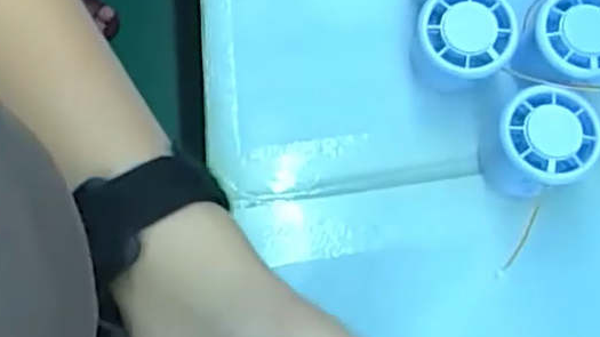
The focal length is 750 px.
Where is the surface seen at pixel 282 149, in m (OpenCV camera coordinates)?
(-0.012, -0.013, 0.479)

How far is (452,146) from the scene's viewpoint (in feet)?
1.592

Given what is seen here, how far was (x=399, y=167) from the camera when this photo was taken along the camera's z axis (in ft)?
1.581

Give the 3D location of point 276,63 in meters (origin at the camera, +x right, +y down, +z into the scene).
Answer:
(-0.016, -0.069, 0.490)

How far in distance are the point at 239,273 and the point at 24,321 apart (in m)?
0.069

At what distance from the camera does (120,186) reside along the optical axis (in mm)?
236

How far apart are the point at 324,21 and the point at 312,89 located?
0.047 m

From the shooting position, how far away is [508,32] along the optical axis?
445 millimetres

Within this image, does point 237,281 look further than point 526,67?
No

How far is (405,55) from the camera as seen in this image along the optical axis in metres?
0.493

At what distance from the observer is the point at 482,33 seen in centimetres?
44.3

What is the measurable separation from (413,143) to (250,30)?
0.129m

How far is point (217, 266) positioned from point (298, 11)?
0.995ft

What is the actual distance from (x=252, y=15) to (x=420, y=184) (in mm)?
156

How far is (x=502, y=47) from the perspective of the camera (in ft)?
1.459

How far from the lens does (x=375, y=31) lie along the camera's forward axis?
0.494 metres

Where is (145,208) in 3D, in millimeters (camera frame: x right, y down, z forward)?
(-48, 12, 233)

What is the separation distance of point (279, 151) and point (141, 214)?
0.251m

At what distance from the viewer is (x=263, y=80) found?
0.489 m
